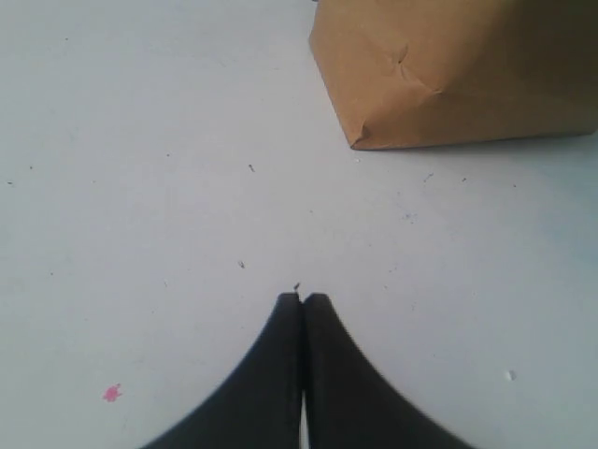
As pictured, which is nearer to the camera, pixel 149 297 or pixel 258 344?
pixel 258 344

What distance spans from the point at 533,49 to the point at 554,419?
0.197 metres

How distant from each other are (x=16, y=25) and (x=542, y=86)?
16.08 inches

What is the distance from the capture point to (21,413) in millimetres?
199

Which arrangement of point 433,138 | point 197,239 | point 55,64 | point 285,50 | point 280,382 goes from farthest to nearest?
point 285,50, point 55,64, point 433,138, point 197,239, point 280,382

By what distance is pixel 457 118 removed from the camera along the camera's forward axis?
306 millimetres

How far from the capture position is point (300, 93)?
1.224 ft

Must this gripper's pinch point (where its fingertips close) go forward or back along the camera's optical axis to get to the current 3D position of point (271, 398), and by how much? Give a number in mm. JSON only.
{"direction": "back", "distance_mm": 47}

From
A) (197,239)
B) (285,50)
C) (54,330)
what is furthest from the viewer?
(285,50)

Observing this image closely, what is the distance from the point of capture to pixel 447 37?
254 mm

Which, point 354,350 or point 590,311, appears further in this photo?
point 590,311

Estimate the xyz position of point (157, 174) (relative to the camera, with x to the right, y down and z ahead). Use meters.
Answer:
(-0.090, -0.019, 0.297)

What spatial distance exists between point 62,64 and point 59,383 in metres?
0.255

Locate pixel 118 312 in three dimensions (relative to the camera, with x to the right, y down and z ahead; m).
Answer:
(-0.090, 0.055, 0.233)

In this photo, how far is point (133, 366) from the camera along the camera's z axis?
8.53 inches

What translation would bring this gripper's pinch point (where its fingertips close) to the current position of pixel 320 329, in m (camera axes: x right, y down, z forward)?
(0.003, -0.006, -0.025)

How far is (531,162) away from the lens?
351 mm

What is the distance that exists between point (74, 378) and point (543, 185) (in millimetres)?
319

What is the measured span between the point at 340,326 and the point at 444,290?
0.603 feet

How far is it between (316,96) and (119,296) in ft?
0.714

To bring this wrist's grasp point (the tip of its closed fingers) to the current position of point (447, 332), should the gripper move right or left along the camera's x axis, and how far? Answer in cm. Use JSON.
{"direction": "right", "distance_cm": 7.8}

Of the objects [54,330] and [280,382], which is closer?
[280,382]

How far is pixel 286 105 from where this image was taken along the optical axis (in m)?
0.361

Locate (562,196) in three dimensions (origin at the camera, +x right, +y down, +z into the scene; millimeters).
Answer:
(188, -5, 330)

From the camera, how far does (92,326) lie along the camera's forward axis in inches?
8.94

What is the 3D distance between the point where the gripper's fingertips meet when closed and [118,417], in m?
0.129

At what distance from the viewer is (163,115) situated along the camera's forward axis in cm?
33.6
